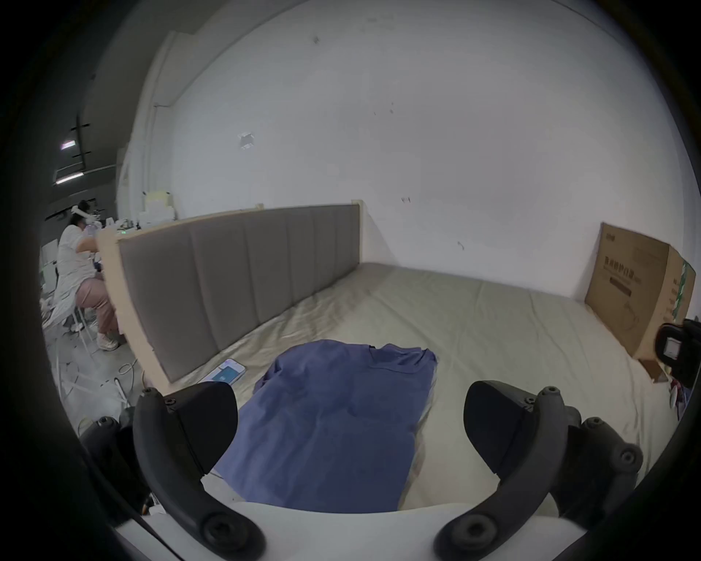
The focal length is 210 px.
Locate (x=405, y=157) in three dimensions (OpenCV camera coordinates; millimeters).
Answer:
(301, -687, 991)

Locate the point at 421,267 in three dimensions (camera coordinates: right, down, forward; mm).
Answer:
(412, -79, 1166)

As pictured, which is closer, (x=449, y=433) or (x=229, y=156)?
(x=449, y=433)

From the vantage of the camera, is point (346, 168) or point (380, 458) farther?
point (346, 168)

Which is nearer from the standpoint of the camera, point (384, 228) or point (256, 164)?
point (384, 228)

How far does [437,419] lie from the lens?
313mm

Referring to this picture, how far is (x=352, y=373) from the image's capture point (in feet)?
1.321

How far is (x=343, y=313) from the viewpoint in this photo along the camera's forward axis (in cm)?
69.4

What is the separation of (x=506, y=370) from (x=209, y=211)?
2.612 metres

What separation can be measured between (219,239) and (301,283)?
0.370m

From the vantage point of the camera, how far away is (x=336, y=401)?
341 mm

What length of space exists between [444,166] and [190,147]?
2803mm

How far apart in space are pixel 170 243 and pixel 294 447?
45.2cm

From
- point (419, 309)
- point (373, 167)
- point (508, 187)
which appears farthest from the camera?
point (373, 167)

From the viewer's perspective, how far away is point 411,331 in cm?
58.9

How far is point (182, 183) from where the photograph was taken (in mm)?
1913

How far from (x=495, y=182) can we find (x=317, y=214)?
917mm

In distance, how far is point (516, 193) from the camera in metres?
0.788

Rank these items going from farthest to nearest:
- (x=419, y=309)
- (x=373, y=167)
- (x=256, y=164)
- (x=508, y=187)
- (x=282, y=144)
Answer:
(x=256, y=164), (x=282, y=144), (x=373, y=167), (x=508, y=187), (x=419, y=309)

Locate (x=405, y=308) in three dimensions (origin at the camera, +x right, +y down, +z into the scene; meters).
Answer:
(0.195, 0.097, 0.723)

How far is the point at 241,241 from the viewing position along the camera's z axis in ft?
1.633

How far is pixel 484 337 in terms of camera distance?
0.536 m

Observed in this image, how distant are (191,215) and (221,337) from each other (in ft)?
8.051
